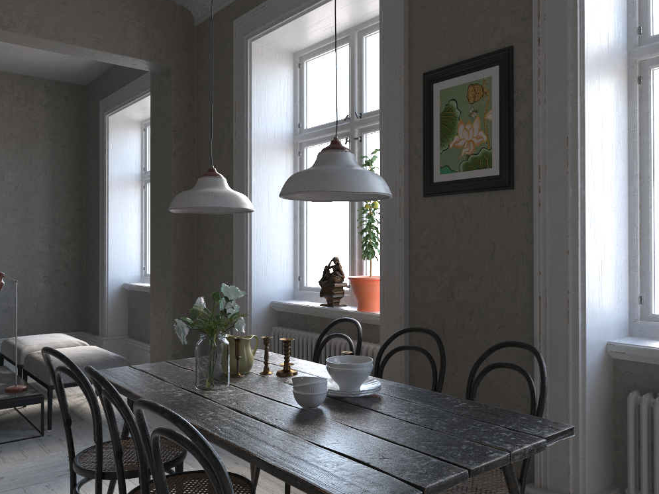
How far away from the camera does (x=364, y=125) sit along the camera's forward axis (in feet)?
12.5

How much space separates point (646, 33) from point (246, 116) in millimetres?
2639

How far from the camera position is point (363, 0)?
3.48 m

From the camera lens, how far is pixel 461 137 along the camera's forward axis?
2706 mm

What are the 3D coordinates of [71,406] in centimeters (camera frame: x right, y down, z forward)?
(-211, 130, 490)

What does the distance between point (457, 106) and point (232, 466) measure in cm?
240

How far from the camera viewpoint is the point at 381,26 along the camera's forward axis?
3117 mm

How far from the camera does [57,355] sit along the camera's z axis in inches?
85.8

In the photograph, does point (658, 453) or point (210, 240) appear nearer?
point (658, 453)

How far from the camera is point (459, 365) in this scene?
2726 mm

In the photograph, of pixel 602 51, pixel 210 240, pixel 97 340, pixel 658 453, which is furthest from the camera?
pixel 97 340

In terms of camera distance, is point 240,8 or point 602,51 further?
point 240,8

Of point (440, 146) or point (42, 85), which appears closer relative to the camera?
point (440, 146)

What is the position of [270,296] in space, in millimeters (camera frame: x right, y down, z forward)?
(-428, 365, 4303)

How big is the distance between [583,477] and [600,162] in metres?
1.24

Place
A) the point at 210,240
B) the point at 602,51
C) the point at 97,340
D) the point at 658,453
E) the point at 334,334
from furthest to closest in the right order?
the point at 97,340 > the point at 210,240 > the point at 334,334 > the point at 602,51 > the point at 658,453

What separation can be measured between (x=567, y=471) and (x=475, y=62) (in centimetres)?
178

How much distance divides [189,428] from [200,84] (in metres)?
4.00

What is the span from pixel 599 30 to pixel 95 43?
11.8 ft

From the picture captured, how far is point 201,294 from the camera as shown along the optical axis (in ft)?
15.9

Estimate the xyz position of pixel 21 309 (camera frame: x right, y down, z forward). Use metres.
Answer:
(-3.53, 0.72, 6.90)

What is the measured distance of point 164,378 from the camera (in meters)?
2.56

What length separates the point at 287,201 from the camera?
4.40 metres
